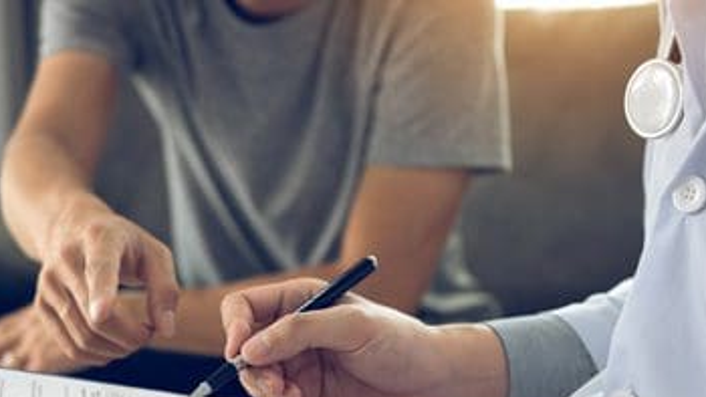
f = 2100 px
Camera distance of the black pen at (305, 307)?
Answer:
1.104 m
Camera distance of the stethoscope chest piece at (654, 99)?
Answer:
1.033 m
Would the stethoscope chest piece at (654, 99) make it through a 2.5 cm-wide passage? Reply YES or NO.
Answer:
NO
